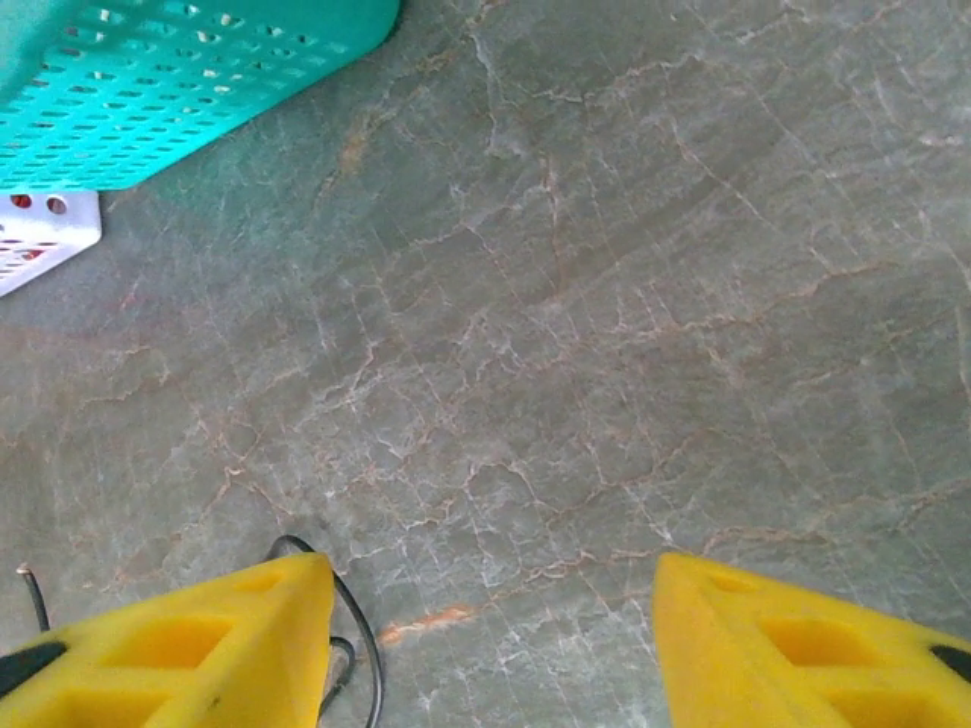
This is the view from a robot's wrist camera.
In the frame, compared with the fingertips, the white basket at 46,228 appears higher.
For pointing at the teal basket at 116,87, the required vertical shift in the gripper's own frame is up.
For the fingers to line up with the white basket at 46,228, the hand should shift 224 millimetres left.
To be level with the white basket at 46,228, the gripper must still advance 225 millimetres.
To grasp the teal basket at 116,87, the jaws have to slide left.
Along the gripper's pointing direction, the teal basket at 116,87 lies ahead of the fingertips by 124 millimetres.
